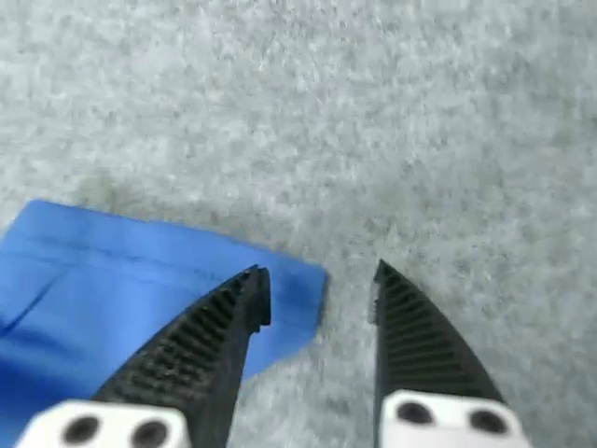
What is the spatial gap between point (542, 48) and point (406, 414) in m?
0.117

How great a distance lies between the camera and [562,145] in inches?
5.22

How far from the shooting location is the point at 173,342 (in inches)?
3.84

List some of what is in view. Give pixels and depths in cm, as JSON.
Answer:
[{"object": "worktop", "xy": [420, 112], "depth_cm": 13.7}, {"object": "shirt", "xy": [121, 271], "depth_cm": 15.3}]

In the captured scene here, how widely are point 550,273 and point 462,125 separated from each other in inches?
2.16

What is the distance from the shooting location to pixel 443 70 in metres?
0.135

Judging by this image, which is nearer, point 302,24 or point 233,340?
point 233,340

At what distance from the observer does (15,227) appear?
0.512ft

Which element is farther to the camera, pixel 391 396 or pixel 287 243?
pixel 287 243

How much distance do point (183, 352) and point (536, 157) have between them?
11.9 cm

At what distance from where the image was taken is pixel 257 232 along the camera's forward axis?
147 mm

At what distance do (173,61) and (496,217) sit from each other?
0.391ft

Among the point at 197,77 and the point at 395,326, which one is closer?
the point at 395,326

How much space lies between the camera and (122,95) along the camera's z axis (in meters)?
0.148

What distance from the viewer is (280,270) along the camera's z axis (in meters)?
0.146

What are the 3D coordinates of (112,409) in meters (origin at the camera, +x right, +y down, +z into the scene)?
(-0.033, 0.035, 0.077)

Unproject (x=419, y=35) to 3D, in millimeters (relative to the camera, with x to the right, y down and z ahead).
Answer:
(40, -58, 135)

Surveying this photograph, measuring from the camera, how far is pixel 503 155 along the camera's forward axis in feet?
0.443
